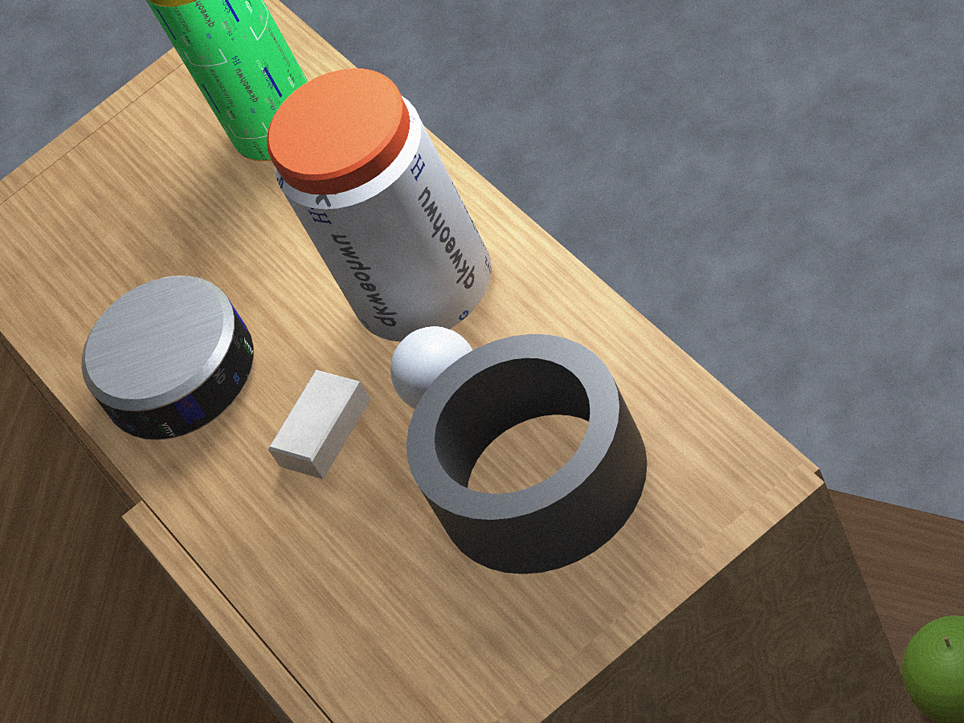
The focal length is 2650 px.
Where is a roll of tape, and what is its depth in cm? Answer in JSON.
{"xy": [503, 402], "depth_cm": 127.8}
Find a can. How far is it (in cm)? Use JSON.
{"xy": [168, 357], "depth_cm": 134.4}
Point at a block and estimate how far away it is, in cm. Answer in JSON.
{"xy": [319, 424], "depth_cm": 130.8}
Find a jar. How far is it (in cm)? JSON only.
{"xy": [378, 203], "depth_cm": 125.7}
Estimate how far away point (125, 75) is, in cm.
390.3
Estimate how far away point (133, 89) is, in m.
1.52
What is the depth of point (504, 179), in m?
3.54
